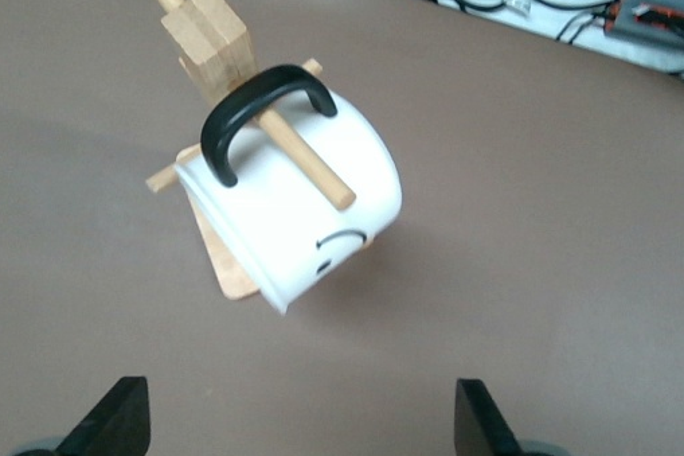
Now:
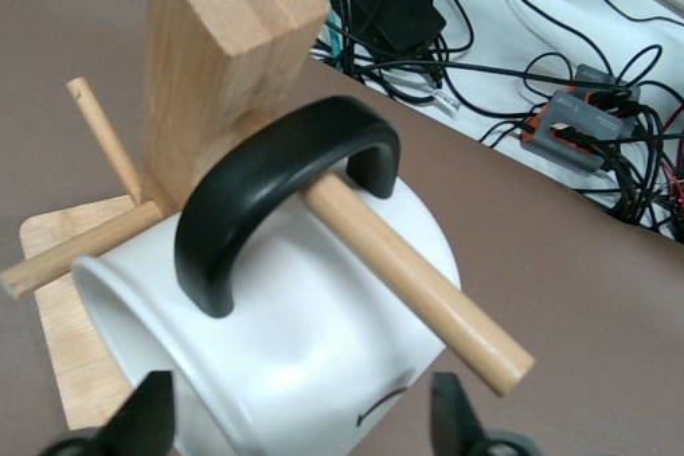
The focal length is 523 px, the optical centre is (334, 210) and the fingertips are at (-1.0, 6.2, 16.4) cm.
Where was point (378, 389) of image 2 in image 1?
[330, 229]
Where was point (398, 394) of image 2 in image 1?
[353, 236]
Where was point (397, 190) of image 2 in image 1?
[339, 110]
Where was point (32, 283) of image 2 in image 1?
[162, 184]
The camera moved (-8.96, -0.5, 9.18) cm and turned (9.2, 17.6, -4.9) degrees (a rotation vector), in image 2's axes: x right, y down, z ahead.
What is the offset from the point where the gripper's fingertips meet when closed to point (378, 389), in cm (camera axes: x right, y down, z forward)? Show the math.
In image 1: (330, 229)
Lens distortion: small
Without the rotation = (330, 229) rotated by (-9.2, -17.6, 4.9) degrees = (156, 310)
Shift in x = 156 − 378 = -222 px
Pixels from centre = 156 − 334 = -178 px
Depth = (focal length × move right − pixels from centre × move ahead) / shift = (523 × (-8.96) − (-178) × 9.18) / (-222) = (-4686.08 − (-1634.04)) / (-222) = -3052.04 / (-222) = 13.7 cm
Right of the camera = (x − centre x) × depth / focal length = (378 − 334) × 13.7 / 523 = 1.2 cm
Down from the camera = (y − centre y) × depth / focal length = (389 − 210) × 13.7 / 523 = 4.7 cm
Offset = (right, down, depth) − fingertips = (1.2, 4.7, 13.7) − (-1.0, 6.2, 16.4) = (2.2, -1.5, -2.7) cm
Would closing now pinch that exact spot? maybe
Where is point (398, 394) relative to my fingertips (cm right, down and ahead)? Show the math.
In image 1: (353, 236)
Lens distortion: small
Without the rotation = (353, 236) rotated by (-9.2, -17.6, 4.9) degrees = (181, 319)
Shift in x = 181 − 398 = -217 px
Pixels from centre = 181 − 334 = -153 px
Depth = (focal length × move right − pixels from centre × move ahead) / shift = (523 × (-8.96) − (-153) × 9.18) / (-217) = (-4686.08 − (-1404.54)) / (-217) = -3281.54 / (-217) = 15.1 cm
Right of the camera = (x − centre x) × depth / focal length = (398 − 334) × 15.1 / 523 = 1.8 cm
Down from the camera = (y − centre y) × depth / focal length = (394 − 210) × 15.1 / 523 = 5.3 cm
Offset = (right, down, depth) − fingertips = (1.8, 5.3, 15.1) − (-1.0, 6.2, 16.4) = (2.8, -0.9, -1.3) cm
Would closing now pinch that exact spot? maybe
